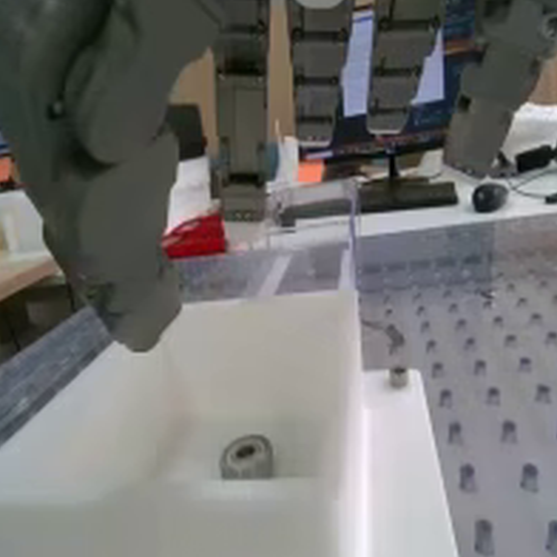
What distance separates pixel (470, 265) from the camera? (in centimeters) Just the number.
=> 35.7
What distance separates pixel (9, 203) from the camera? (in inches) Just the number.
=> 42.7
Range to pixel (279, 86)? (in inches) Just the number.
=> 104.6
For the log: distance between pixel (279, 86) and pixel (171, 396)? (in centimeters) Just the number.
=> 266.3
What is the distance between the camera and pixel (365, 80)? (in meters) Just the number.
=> 1.057
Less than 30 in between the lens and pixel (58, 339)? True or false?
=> True
